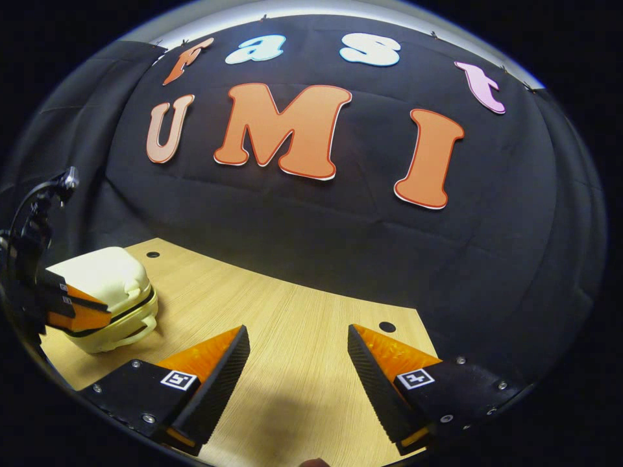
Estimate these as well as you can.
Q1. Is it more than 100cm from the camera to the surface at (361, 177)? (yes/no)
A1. No.

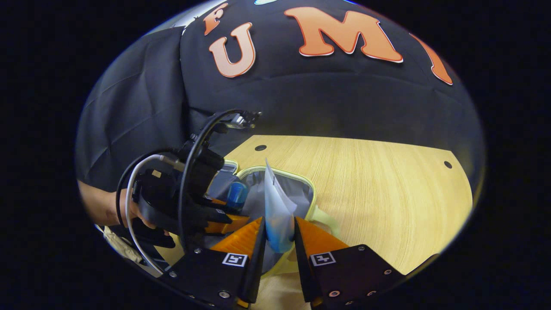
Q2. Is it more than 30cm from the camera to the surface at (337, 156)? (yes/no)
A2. Yes.

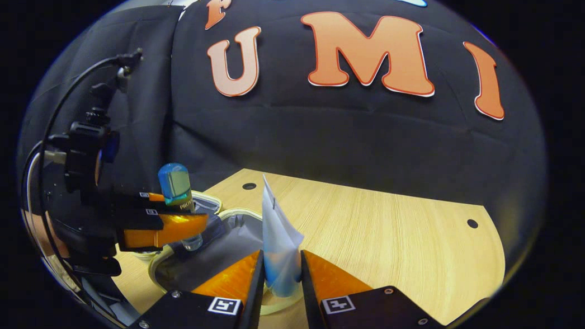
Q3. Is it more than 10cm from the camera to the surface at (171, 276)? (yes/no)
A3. Yes.

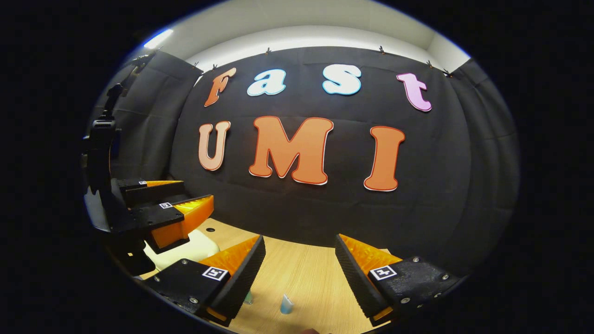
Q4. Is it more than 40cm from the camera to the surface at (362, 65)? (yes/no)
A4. Yes.

